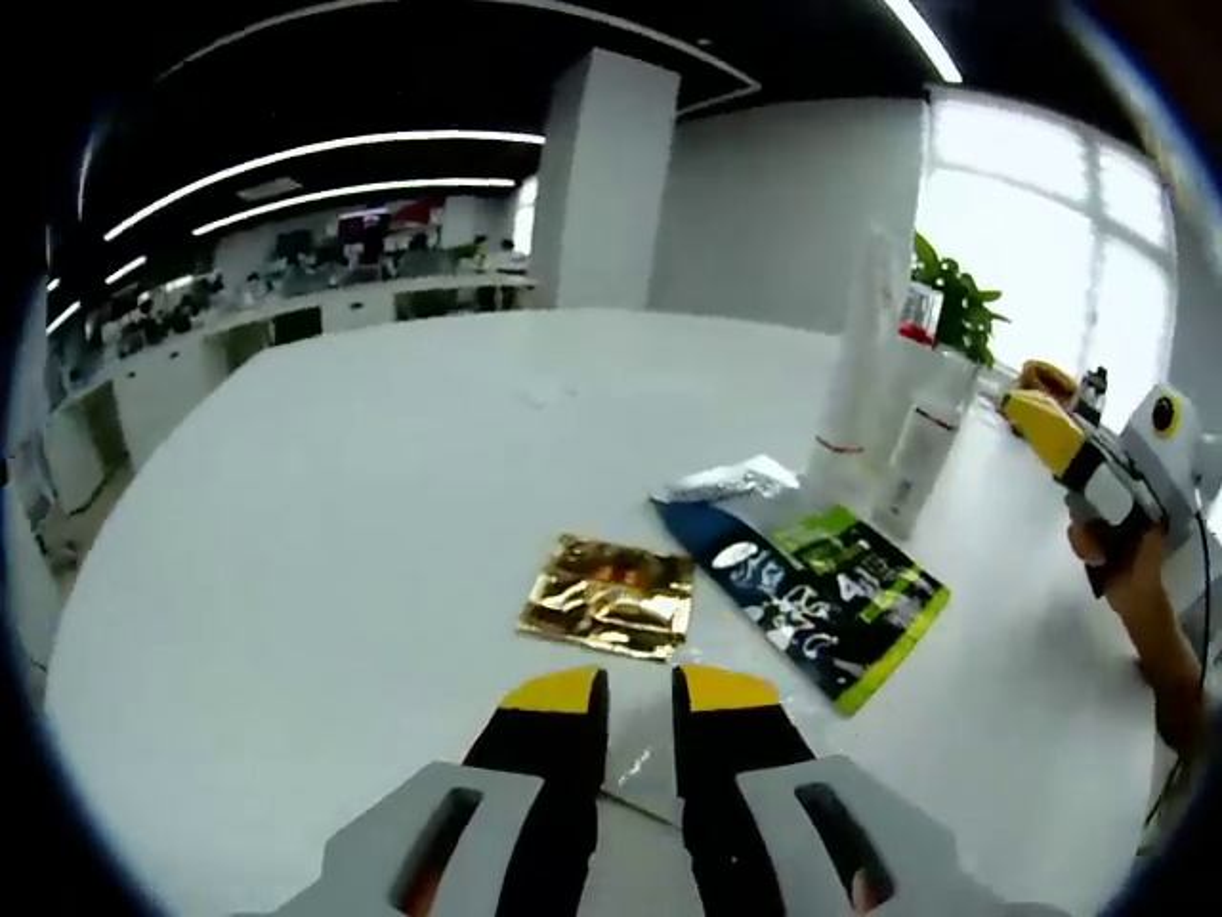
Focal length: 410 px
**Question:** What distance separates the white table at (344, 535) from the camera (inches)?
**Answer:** 6.5 in

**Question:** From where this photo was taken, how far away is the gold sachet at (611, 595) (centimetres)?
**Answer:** 16.1 cm

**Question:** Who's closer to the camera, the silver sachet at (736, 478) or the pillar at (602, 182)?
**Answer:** The silver sachet

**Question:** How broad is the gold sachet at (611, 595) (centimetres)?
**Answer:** 6.5 cm

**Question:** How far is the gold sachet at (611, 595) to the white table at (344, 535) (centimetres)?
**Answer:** 13.8 cm

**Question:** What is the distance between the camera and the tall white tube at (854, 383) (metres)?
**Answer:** 0.224 m

